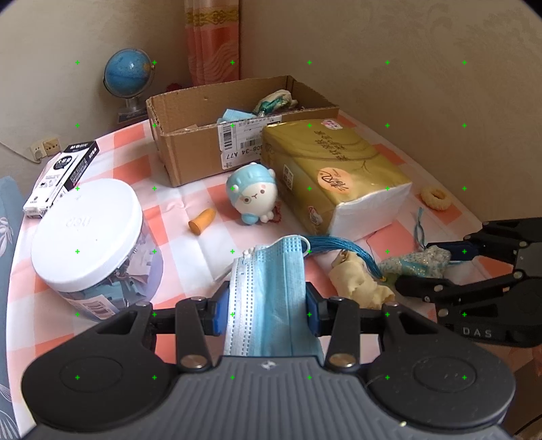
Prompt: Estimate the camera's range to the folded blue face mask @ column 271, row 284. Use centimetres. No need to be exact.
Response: Roughly 14 cm.

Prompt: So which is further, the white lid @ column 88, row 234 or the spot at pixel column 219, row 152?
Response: My answer is the spot at pixel column 219, row 152.

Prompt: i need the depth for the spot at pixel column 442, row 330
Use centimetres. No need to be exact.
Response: I'd estimate 6 cm.

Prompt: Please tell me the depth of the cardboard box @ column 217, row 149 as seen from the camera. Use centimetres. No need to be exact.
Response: Depth: 26 cm.

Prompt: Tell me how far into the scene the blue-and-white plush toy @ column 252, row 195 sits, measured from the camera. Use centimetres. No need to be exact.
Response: About 22 cm.

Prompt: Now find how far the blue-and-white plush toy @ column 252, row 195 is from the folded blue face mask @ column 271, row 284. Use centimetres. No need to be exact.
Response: That's roughly 10 cm.

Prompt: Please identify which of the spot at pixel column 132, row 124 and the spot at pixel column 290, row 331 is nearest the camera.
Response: The spot at pixel column 290, row 331 is closest.

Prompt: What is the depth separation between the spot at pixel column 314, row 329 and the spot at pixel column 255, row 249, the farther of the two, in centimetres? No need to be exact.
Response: Around 5 cm deeper.

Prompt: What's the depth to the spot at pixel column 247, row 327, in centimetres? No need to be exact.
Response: Approximately 12 cm.

